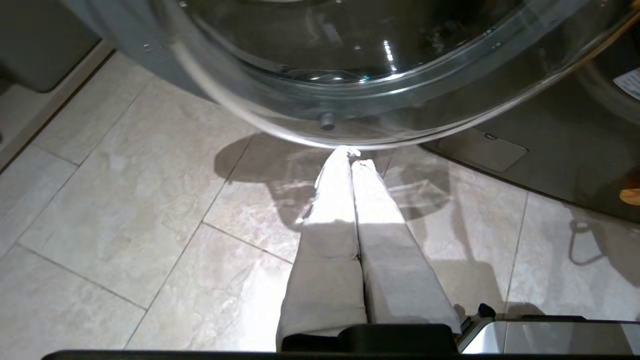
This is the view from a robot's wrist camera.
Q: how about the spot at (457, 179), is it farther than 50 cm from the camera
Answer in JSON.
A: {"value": true}
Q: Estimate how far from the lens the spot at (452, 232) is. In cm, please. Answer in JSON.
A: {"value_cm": 73.9}
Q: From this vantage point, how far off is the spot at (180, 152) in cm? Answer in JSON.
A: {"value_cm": 77.8}
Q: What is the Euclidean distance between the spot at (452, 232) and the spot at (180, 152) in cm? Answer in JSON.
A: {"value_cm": 66.3}
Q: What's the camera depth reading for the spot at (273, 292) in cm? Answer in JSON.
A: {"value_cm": 66.7}
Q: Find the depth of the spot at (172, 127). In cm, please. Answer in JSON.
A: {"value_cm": 80.4}
